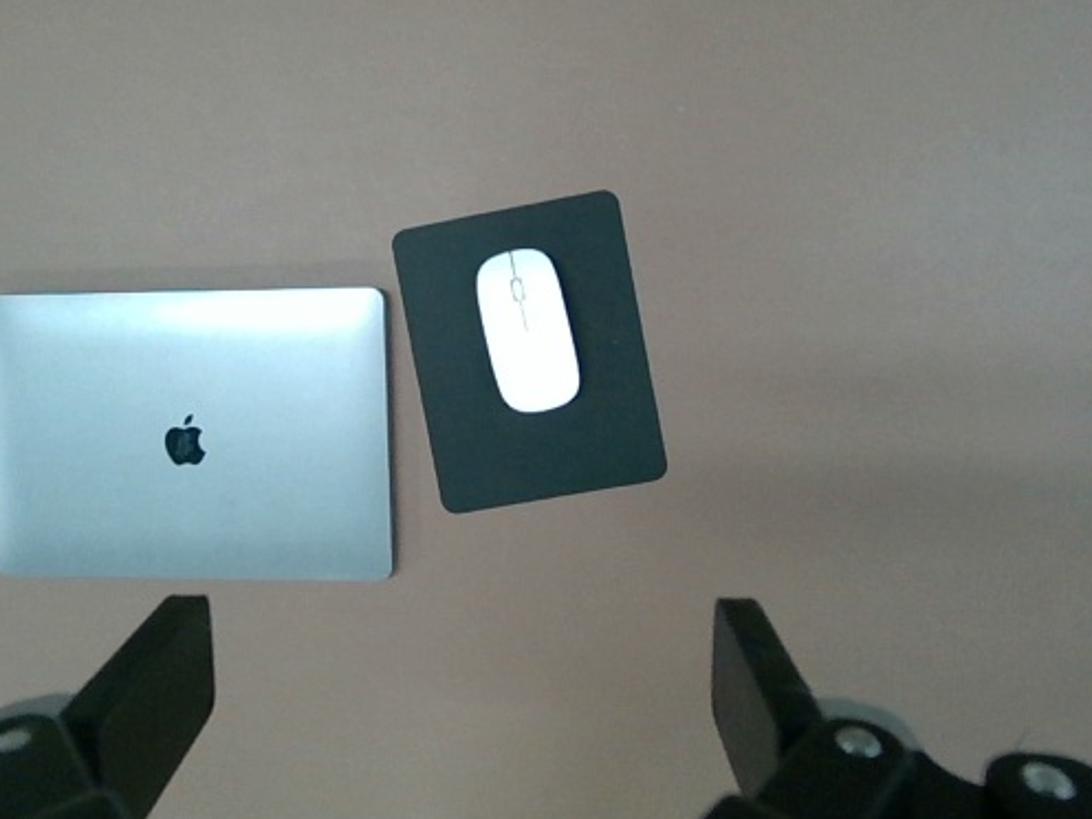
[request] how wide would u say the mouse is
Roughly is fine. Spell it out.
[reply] Two inches.
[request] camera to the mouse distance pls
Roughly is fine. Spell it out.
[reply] Twenty-three inches.
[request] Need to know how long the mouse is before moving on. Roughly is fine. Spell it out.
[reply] Four inches.
